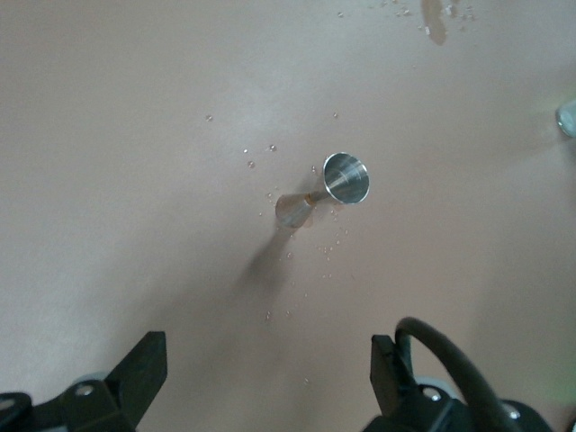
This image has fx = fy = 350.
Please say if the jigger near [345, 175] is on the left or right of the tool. Confirmed: right.
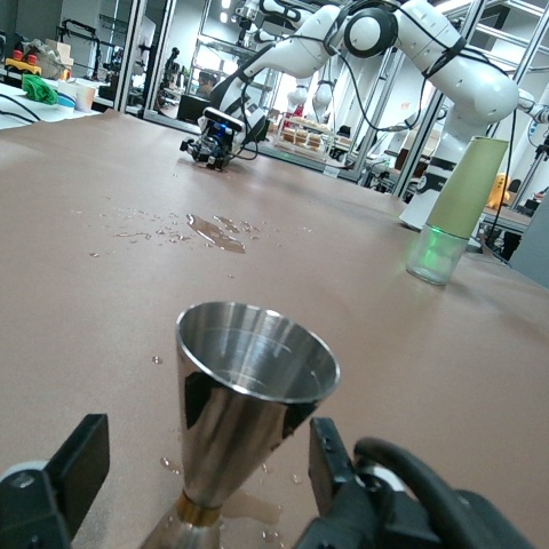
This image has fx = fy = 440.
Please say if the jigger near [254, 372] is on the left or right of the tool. Confirmed: right.
